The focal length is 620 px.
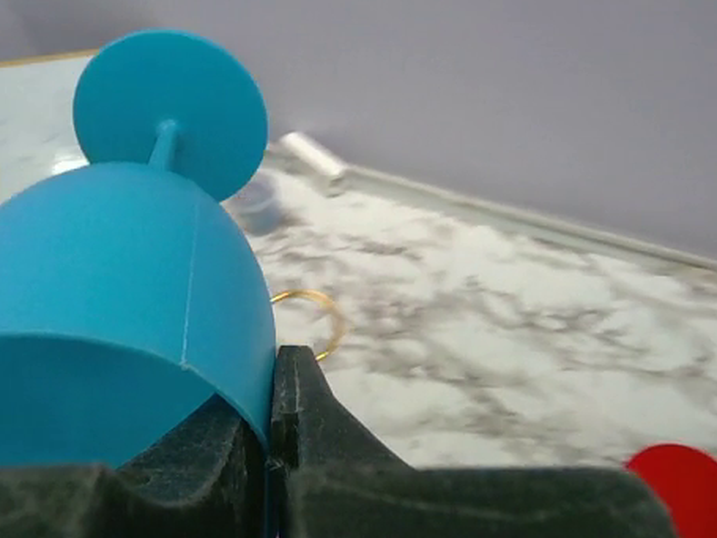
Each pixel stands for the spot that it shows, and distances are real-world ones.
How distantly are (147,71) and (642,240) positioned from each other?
66.1cm

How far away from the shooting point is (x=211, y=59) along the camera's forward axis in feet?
0.730

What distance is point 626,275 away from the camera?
712 millimetres

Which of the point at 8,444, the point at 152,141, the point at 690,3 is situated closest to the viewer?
the point at 8,444

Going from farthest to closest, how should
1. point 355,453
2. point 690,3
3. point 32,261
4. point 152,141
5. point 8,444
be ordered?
point 690,3
point 152,141
point 8,444
point 32,261
point 355,453

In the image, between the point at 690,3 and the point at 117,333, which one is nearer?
the point at 117,333

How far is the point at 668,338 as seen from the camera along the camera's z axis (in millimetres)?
667

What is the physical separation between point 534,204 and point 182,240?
695 mm

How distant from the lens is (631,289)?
702 millimetres

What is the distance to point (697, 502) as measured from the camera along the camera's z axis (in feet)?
1.410

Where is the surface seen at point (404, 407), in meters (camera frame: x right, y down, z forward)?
(0.045, 0.141, 0.633)

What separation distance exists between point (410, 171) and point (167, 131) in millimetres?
595

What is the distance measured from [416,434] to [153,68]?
0.481 m

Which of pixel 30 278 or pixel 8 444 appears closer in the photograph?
pixel 30 278

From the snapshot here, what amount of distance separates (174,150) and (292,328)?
47.7cm

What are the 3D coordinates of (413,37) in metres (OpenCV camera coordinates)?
(0.055, -0.234, 0.636)

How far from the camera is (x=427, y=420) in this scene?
625 mm

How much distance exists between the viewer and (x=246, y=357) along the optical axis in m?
0.111

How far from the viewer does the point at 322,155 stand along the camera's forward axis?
2.570 feet

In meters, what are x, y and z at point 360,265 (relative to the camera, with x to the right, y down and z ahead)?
(0.001, -0.003, 0.733)

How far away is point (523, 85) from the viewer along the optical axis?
638mm

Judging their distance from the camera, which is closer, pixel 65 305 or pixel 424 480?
pixel 424 480
